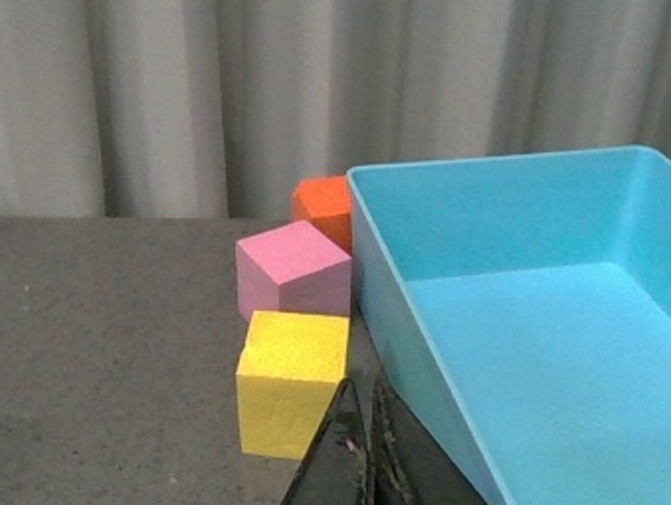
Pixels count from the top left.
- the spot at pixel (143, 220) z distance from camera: 69 cm.
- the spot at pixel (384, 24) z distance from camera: 68 cm.
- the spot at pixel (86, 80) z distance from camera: 65 cm.
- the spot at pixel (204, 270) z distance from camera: 63 cm.
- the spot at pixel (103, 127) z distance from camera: 69 cm.
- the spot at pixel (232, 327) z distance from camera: 56 cm.
